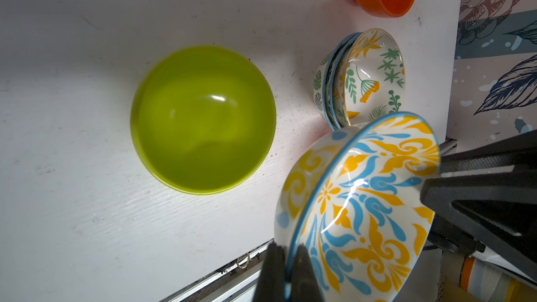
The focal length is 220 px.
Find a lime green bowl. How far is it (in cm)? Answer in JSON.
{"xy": [203, 108], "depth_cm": 21.0}
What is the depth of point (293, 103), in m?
0.283
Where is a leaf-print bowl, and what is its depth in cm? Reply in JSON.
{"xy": [349, 210], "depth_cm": 16.0}
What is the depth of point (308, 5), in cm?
27.3
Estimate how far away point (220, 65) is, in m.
0.180
